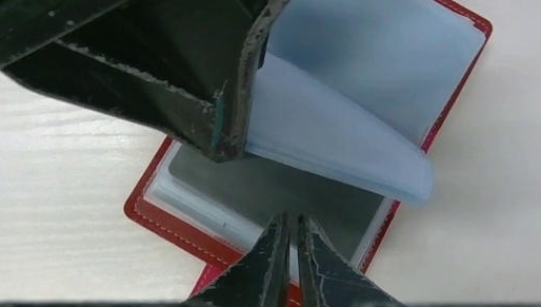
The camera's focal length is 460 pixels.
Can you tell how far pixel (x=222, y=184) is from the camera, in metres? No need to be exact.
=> Roughly 0.20 m.
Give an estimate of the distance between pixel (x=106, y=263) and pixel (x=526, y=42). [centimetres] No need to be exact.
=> Roughly 22 cm.
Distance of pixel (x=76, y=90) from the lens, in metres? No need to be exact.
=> Roughly 0.12 m.
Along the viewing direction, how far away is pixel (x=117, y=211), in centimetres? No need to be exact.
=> Roughly 20 cm.
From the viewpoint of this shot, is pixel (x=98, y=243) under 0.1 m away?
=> No.
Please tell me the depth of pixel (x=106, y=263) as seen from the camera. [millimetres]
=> Roughly 194 mm.
